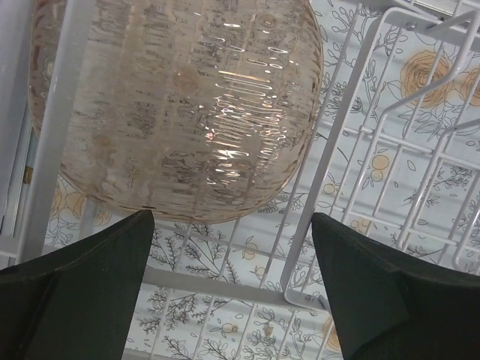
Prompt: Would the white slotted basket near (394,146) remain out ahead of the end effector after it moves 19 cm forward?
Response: No

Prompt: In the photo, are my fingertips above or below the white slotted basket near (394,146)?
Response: In the photo, the fingertips are below the white slotted basket near (394,146).

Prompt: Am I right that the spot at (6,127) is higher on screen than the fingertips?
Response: Yes.

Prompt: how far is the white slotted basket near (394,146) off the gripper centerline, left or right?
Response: Maybe 118 mm to the right.

